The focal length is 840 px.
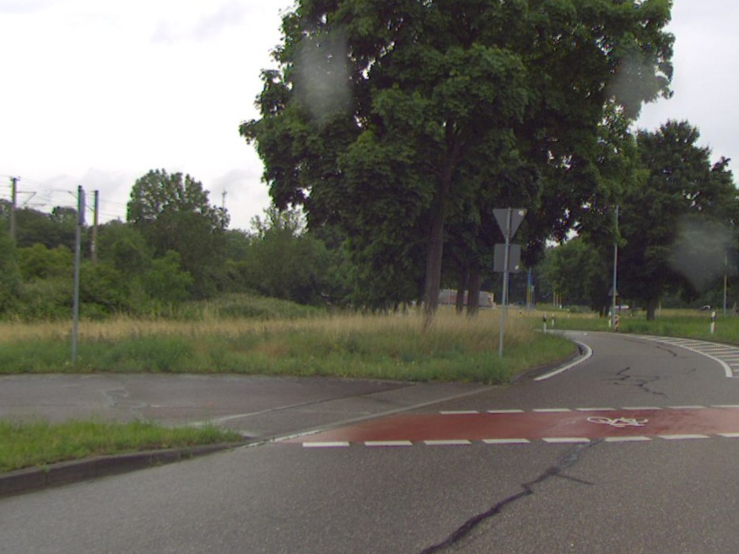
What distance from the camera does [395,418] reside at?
1107 centimetres

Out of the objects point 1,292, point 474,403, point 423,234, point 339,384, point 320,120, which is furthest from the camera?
point 1,292

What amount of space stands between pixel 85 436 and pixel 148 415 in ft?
8.14

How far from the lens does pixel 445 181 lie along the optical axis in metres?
22.0

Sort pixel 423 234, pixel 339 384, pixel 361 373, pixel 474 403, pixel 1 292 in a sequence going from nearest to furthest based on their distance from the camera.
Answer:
pixel 474 403
pixel 339 384
pixel 361 373
pixel 423 234
pixel 1 292

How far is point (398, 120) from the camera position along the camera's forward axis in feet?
58.3

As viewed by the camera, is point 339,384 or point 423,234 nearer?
point 339,384

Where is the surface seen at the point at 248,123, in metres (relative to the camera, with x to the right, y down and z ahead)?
(-3.14, -3.84, 21.97)

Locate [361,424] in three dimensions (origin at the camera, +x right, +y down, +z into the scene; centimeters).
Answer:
(-10, 178, 1046)

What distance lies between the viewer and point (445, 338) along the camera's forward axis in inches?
788

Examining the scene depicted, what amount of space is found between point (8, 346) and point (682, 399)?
11957mm

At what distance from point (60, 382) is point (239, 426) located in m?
4.48

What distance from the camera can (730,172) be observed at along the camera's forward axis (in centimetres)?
6340

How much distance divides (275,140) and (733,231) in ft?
152

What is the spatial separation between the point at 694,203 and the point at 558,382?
48996 millimetres

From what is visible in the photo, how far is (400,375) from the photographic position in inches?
619

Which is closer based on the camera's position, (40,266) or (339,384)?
(339,384)

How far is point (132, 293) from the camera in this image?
217ft

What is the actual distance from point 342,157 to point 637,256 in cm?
4784

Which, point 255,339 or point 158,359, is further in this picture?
point 255,339

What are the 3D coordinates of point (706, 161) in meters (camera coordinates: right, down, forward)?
(25.59, -8.44, 63.11)

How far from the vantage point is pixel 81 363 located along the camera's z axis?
14264 mm

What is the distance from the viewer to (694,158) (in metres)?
61.1
